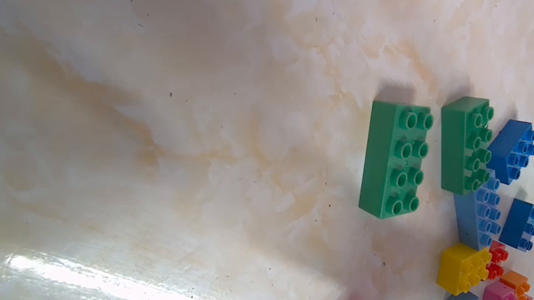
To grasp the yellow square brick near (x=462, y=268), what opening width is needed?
4.7 cm
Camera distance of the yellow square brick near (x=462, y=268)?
26.8 cm
